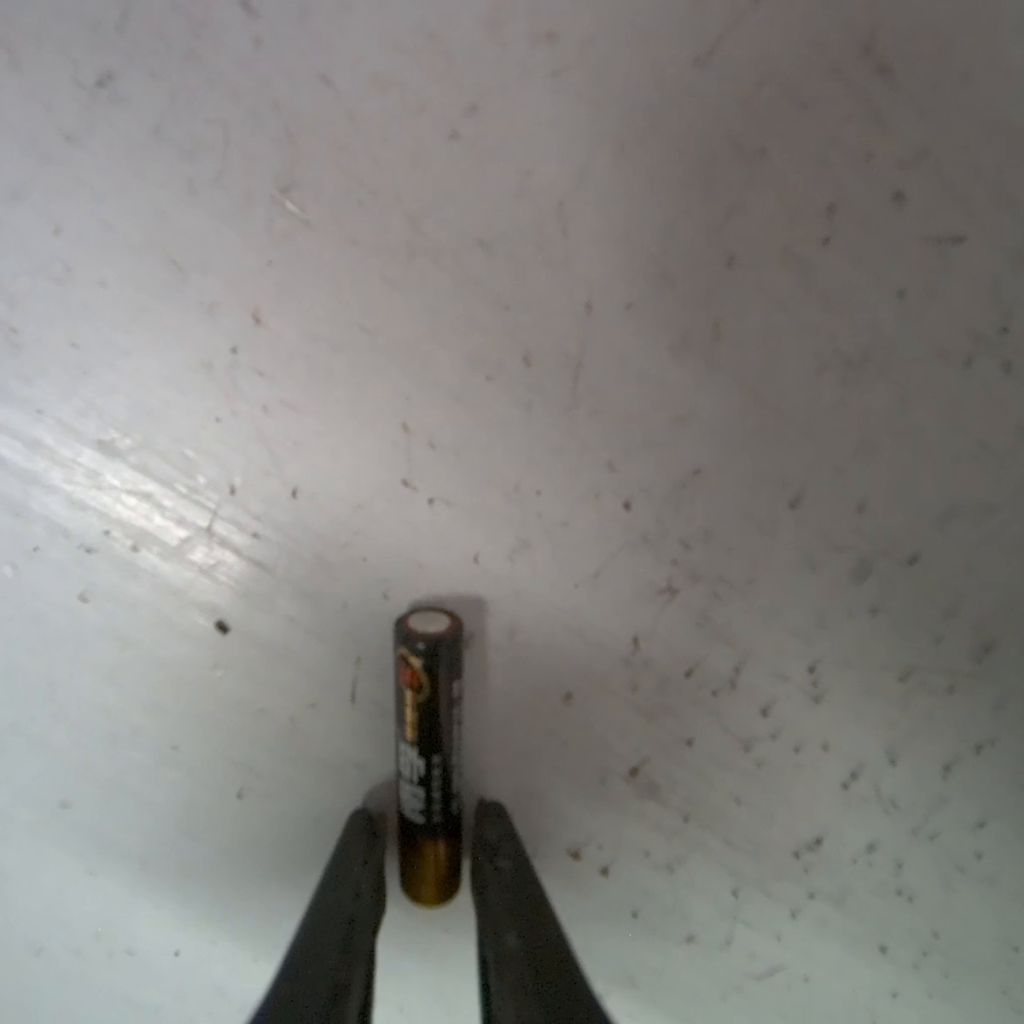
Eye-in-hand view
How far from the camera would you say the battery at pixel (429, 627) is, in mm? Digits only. 82
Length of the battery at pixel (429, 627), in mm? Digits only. 48
